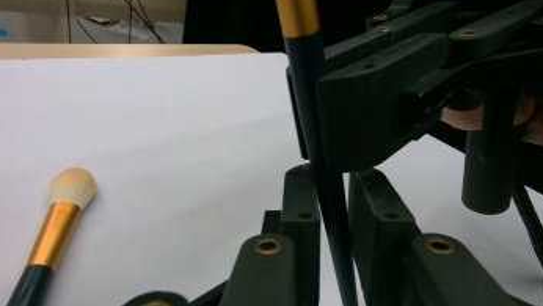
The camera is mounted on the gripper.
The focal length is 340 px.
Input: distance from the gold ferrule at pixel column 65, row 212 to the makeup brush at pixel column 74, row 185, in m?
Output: 0.021 m
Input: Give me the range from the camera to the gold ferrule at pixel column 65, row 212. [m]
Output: 0.196 m
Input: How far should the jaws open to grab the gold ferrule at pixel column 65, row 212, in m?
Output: 0.015 m
